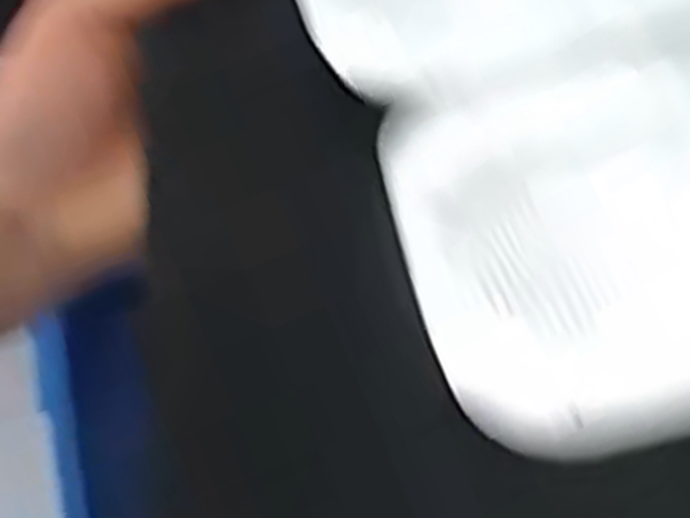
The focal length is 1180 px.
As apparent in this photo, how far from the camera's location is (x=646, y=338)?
241mm

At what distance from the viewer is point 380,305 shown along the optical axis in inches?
16.35

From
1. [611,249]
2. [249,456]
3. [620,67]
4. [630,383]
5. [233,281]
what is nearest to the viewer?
[630,383]

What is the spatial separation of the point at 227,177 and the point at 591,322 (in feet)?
0.52

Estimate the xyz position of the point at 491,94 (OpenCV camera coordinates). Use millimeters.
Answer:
(36, -40, 285)

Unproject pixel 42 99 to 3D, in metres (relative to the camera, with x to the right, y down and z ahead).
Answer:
(-0.087, -0.047, 0.358)

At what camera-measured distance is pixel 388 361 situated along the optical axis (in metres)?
0.43

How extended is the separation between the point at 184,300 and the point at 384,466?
0.10 m

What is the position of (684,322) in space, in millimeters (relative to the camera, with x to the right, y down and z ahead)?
(72, 14, 243)

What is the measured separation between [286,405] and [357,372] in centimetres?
2.9

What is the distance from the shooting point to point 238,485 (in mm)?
454

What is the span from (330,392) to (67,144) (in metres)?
0.14

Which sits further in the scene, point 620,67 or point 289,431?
point 289,431

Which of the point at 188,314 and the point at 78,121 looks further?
the point at 188,314

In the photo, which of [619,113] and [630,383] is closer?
[630,383]

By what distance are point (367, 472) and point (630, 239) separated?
217mm

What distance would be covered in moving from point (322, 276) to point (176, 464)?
97 mm

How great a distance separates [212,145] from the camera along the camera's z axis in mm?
359

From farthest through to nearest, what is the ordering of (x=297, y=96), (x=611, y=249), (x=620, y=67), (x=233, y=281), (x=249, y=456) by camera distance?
1. (x=249, y=456)
2. (x=233, y=281)
3. (x=297, y=96)
4. (x=620, y=67)
5. (x=611, y=249)

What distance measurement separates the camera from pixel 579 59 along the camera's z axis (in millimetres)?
287

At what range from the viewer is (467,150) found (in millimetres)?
275

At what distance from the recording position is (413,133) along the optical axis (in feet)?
0.91

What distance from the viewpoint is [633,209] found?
0.26 metres
